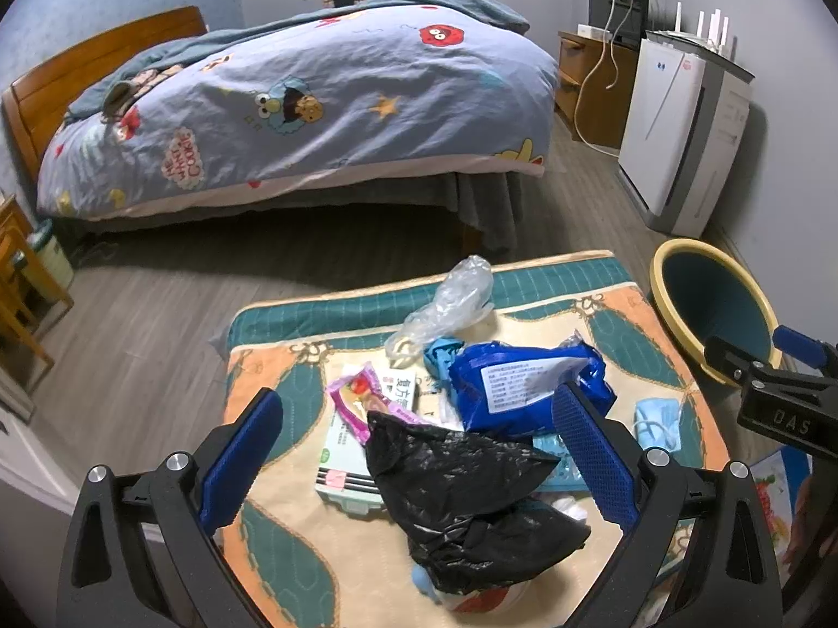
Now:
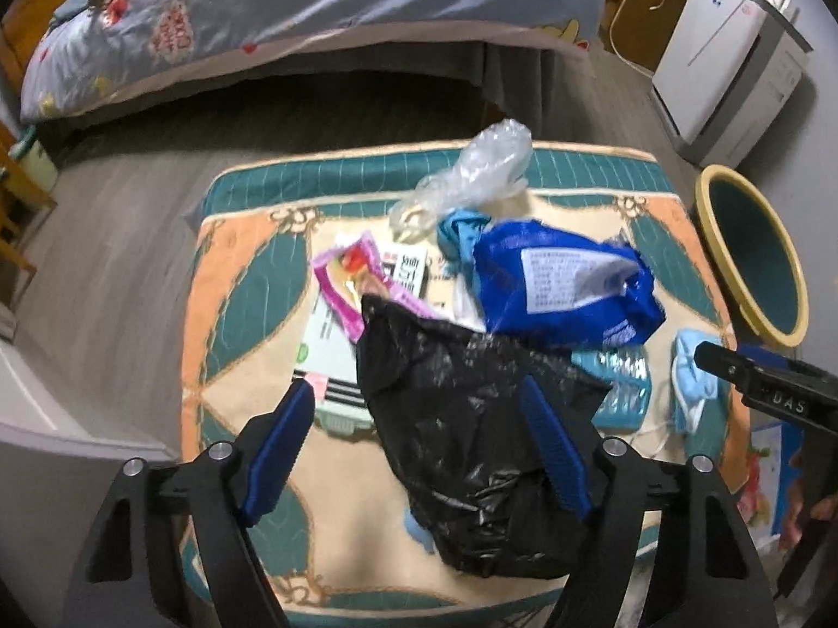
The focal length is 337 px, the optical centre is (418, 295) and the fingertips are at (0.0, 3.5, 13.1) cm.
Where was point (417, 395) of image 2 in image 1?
[408, 475]
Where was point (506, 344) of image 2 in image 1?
[473, 438]
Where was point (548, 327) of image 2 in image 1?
[507, 422]
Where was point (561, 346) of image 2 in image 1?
[521, 435]
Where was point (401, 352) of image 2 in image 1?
[396, 448]
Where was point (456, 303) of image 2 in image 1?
[441, 411]
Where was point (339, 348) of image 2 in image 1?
[353, 450]
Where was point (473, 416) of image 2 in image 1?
[447, 486]
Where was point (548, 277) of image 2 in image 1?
[502, 386]
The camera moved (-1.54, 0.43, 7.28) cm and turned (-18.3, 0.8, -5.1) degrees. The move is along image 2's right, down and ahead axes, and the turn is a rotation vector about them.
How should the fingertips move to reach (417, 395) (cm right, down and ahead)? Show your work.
Same point in image 1: (408, 475)
Lens distortion: too large to triangulate
Depth ≈ 12.9 cm
Right of the camera = (x − centre x) × depth ÷ focal length = (417 − 418) × 12.9 ÷ 337 = 0.0 cm
Down from the camera = (y − centre y) × depth ÷ focal length = (395 − 295) × 12.9 ÷ 337 = 3.8 cm
From the fingertips = (right, down, depth) − fingertips = (0.0, 3.8, 12.9) − (0.0, 3.5, 13.1) = (0.0, 0.3, -0.2) cm
Between the fingers? yes
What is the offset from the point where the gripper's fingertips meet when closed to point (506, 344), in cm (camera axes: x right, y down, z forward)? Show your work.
Same point in image 1: (473, 438)
Lens distortion: small
With the camera's turn undone = (473, 438) rotated by (18.3, -0.8, 5.1) degrees = (457, 326)
Shift in x = 457 − 506 = -49 px
Pixels from centre = 457 − 418 = 39 px
Depth = (focal length × move right − pixels from centre × move ahead) ÷ shift = (337 × (-1.54) − 39 × 7.28) ÷ (-49) = (-518.98 − 283.92) ÷ (-49) = -802.9 ÷ (-49) = 16.4 cm
Right of the camera ≈ 4.4 cm
Down from the camera ≈ 2.5 cm
From the fingertips = (right, down, depth) − fingertips = (4.4, 2.5, 16.4) − (0.0, 3.5, 13.1) = (4.4, -1.0, 3.3) cm
Between the fingers? no
